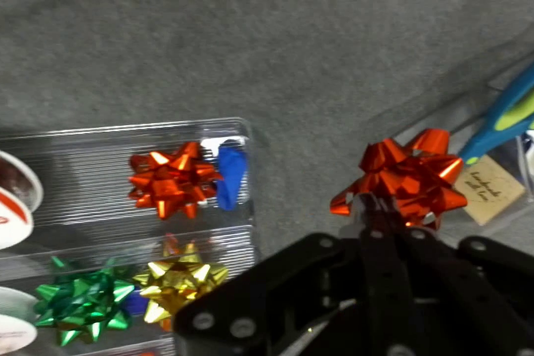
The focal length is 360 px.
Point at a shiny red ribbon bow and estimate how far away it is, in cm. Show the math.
Pixel: (173, 177)
Opposite edges: (128, 194), (218, 173)
Size in the image = sqrt((218 - 128)^2 + (194 - 173)^2) = 92 px
Real size ≈ 6.8 cm
Depth = focal length * real size / size in the image = 360 * 6.8 / 92 = 26.6 cm
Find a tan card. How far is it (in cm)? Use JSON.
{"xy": [490, 188], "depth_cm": 34.1}
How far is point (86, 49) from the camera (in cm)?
24.6
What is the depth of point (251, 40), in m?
0.268
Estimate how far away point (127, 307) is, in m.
0.276
